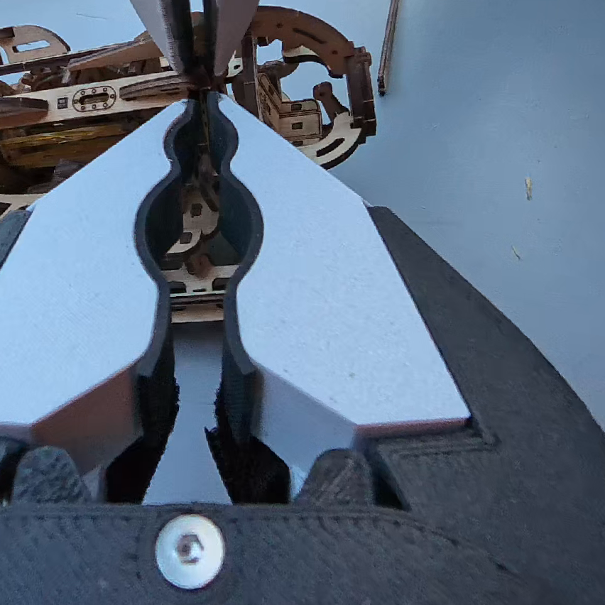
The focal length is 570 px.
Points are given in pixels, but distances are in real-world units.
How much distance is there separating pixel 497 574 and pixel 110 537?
33 mm

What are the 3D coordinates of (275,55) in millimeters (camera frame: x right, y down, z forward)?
(-13, -120, 259)

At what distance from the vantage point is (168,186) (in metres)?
0.10

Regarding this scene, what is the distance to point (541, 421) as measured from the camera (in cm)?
7.5

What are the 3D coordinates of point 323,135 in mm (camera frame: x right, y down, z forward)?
(5, -48, 160)

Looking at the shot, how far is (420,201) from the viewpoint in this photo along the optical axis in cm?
21.8

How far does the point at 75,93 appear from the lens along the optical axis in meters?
0.14

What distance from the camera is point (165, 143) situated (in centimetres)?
10.5

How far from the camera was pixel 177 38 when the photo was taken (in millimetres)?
126

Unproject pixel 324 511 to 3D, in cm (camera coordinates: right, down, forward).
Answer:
(0.1, 1.8, 6.0)

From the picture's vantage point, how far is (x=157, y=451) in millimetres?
181

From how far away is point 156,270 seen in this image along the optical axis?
0.09 metres

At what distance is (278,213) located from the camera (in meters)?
0.10
